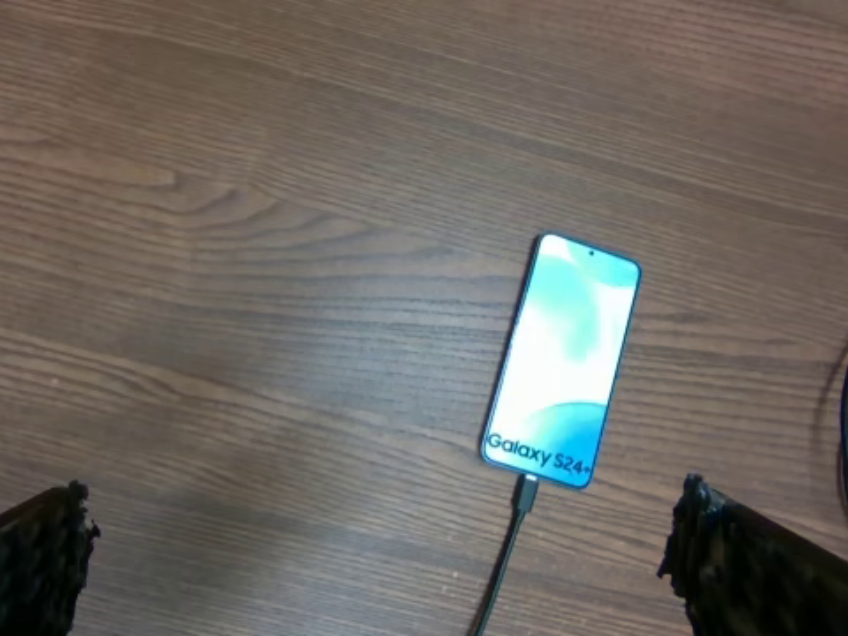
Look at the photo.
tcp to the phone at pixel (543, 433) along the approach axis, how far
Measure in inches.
8.9 in
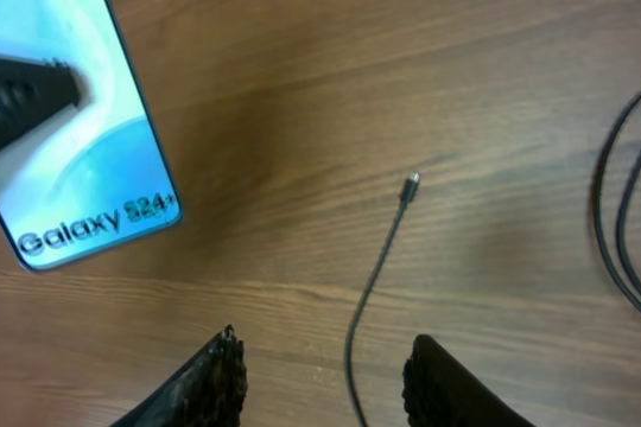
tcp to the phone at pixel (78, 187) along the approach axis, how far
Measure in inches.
3.7 in
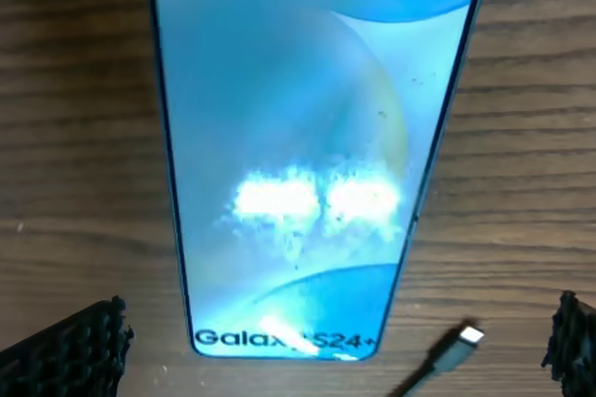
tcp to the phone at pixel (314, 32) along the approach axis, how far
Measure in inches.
1.2 in
